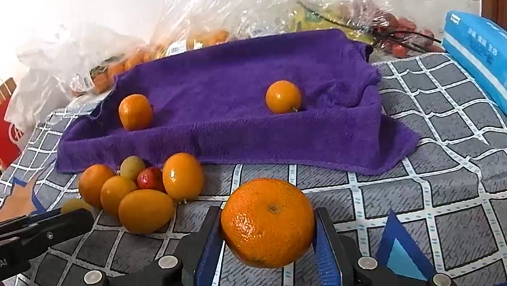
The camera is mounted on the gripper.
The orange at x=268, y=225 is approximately 4.1 cm in width.
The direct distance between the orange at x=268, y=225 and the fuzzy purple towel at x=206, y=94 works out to 23.7 cm.
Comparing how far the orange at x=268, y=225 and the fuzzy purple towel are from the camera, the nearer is the orange.
